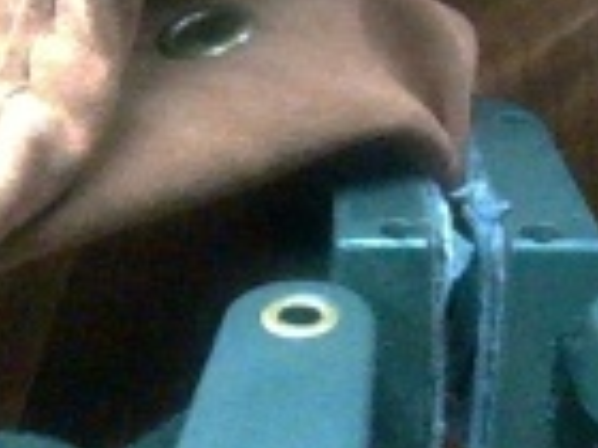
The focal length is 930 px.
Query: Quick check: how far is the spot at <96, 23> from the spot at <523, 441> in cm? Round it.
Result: About 6 cm.
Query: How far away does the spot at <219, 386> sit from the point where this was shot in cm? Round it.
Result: 7 cm, roughly.
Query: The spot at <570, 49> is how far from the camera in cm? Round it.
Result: Maybe 16 cm.
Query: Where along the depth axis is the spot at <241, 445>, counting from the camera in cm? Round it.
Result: It's about 6 cm away.
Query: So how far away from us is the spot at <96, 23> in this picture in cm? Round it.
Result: Roughly 10 cm from the viewpoint.
